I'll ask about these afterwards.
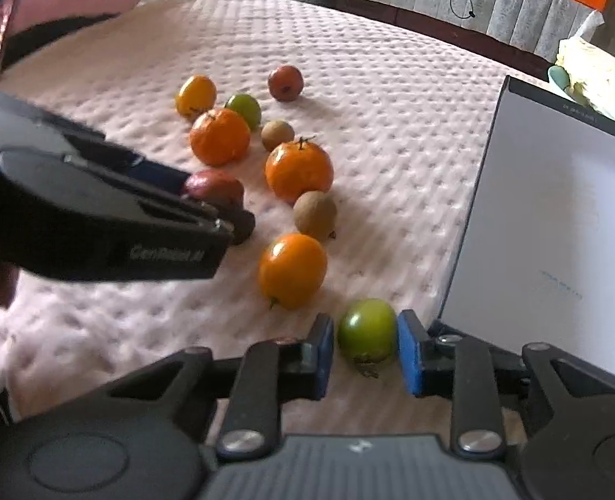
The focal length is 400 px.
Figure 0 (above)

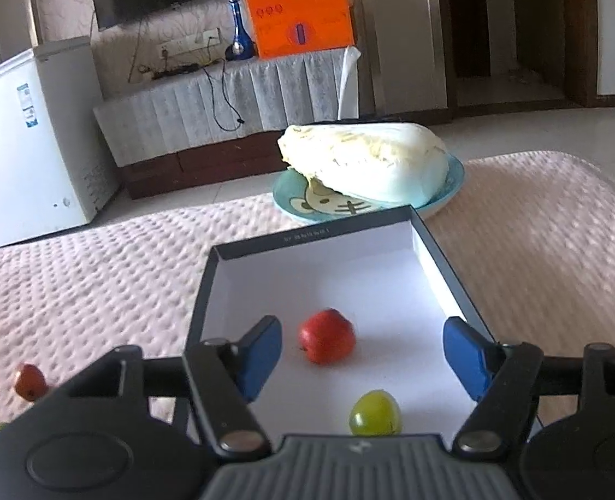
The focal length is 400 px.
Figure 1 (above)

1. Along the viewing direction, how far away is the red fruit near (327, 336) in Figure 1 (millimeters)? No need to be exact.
Close to 249mm.
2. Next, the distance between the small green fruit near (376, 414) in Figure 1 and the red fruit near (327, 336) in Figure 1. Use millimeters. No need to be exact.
Roughly 67mm.
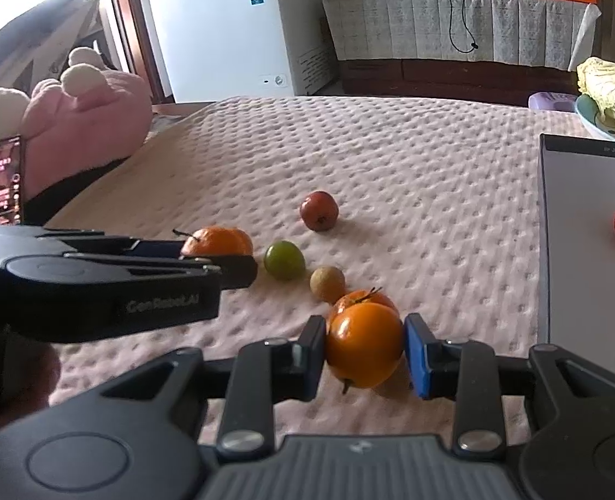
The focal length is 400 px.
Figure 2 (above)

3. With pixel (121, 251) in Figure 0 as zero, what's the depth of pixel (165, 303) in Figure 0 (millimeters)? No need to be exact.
Pixel (165, 303) in Figure 0 is farther by 85mm.
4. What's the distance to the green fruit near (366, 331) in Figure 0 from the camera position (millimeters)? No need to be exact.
147mm from the camera.
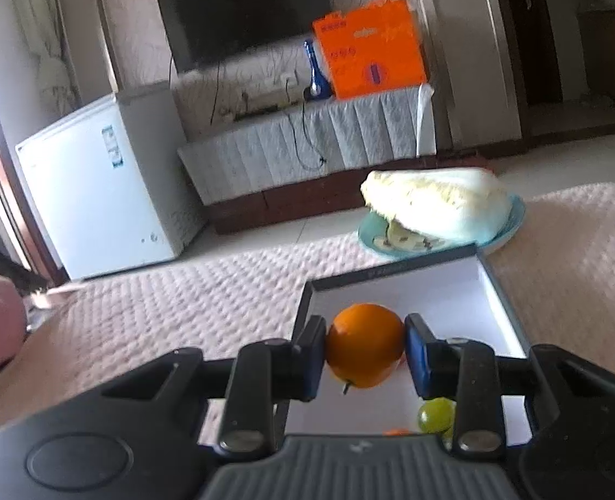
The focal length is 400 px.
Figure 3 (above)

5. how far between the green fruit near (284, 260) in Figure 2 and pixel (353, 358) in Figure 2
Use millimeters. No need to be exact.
Roughly 160mm in a straight line.
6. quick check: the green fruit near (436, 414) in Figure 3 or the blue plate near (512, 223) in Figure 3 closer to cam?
The green fruit is closest.
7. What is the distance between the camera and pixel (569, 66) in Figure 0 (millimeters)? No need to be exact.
I'd say 395mm.
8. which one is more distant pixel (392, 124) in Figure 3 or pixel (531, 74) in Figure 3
I think pixel (531, 74) in Figure 3.
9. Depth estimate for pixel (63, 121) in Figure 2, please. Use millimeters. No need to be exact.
Looks like 448mm.
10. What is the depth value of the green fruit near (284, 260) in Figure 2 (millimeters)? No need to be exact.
Looks like 285mm.
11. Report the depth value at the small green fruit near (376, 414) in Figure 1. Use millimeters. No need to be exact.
195mm or so.
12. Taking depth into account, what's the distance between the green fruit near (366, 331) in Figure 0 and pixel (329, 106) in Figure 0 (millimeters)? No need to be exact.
About 240mm.
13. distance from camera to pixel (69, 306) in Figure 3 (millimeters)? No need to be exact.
Roughly 645mm from the viewpoint.
